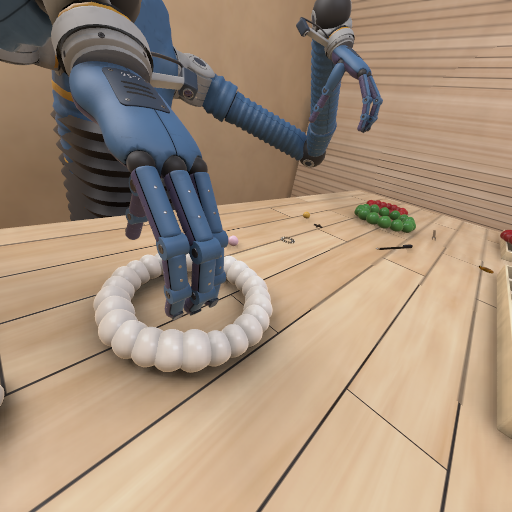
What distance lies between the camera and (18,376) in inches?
7.87

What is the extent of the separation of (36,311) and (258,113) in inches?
35.45

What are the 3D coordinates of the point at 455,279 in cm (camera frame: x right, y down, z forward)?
(43.6, 5.1, 52.7)

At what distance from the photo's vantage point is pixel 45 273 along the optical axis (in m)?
0.315

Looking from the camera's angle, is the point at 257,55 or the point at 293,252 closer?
the point at 293,252

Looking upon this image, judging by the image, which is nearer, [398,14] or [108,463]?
[108,463]

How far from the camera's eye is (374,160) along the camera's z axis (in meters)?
1.960

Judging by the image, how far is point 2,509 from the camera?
13.7 cm

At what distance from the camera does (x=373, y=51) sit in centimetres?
179.8

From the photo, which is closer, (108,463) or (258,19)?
(108,463)

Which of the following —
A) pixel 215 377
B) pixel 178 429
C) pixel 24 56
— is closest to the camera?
pixel 178 429

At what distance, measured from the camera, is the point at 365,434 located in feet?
0.681

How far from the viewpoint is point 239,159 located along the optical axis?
6.279 ft

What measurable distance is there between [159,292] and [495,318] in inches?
21.61

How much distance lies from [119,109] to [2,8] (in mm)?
130

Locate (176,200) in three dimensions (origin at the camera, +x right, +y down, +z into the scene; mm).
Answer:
(-52, -37, 159)

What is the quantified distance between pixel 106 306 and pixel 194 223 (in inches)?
6.01

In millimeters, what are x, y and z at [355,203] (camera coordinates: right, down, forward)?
(434, -229, 1054)

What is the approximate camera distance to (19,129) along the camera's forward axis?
101.1 cm

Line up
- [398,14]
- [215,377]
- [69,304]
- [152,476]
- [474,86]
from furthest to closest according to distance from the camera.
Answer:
[398,14], [474,86], [69,304], [215,377], [152,476]

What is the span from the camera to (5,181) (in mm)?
1048

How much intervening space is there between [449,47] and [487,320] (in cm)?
199.3

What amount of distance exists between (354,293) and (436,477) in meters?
0.244
